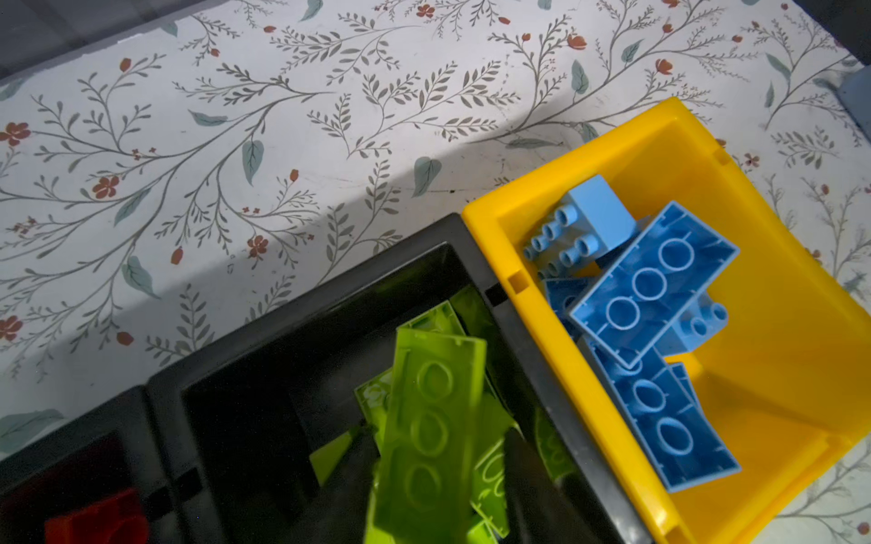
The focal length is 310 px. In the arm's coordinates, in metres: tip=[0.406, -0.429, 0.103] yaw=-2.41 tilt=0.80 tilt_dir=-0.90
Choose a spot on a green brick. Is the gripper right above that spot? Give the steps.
Green brick: pixel (433, 433)
Where the gripper would land: (435, 444)
Gap right in the image ~ -0.001 m
Gap up in the image ~ 0.003 m
Image right, in the arm's axes = (cos(yaw), sin(yaw)) = (cos(-2.41), sin(-2.41)) = (-0.744, -0.668)
Image up, in the arm's axes = (-sin(yaw), cos(yaw)) = (0.668, -0.744)
Move = gap right * image right + gap up * image up = -0.001 * (-0.744, -0.668) + 0.003 * (0.668, -0.744) = (0.003, -0.002) m
Goal = tip + move = (0.406, -0.429) + (0.003, -0.002) = (0.409, -0.431) m
Distance to move = sqrt(0.003**2 + (-0.002)**2) = 0.004 m
Lined up (within 0.02 m)? 0.004 < 0.02, so yes
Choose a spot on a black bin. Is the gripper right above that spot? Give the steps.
Black bin: pixel (306, 324)
Where the gripper would land: (435, 444)
Gap right in the image ~ -0.045 m
Gap up in the image ~ 0.035 m
Image right, in the arm's axes = (cos(yaw), sin(yaw)) = (cos(-2.41), sin(-2.41)) = (-0.744, -0.668)
Image up, in the arm's axes = (-sin(yaw), cos(yaw)) = (0.668, -0.744)
Move = gap right * image right + gap up * image up = -0.045 * (-0.744, -0.668) + 0.035 * (0.668, -0.744) = (0.057, 0.004) m
Goal = tip + move = (0.406, -0.429) + (0.057, 0.004) = (0.463, -0.425) m
Distance to move = sqrt(0.057**2 + 0.004**2) = 0.057 m
Lined up (within 0.02 m)? 0.057 >= 0.02, so no
